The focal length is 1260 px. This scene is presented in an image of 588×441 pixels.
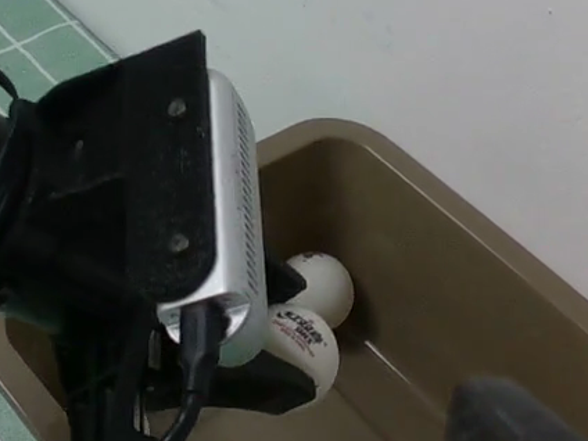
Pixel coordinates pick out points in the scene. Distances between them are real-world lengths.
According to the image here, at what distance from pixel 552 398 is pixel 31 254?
1.040ft

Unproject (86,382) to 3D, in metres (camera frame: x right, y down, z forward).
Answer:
(-0.057, 0.045, 0.345)

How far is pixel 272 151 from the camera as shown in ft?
1.99

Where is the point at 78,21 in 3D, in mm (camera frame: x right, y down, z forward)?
(-139, -129, 802)

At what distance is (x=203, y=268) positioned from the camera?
308mm

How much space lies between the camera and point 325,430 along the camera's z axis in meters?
0.61

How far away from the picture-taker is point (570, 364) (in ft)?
1.86

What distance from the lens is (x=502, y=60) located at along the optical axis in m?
0.55

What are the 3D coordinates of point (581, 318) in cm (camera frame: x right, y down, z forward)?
(12.2, 4.1, 55.9)

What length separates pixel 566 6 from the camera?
0.51 m

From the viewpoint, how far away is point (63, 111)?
0.36 metres

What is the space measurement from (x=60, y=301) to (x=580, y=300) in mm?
298

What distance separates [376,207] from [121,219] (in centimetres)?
29.8

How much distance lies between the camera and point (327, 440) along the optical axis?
60.7 cm

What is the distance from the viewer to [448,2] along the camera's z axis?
55.6cm
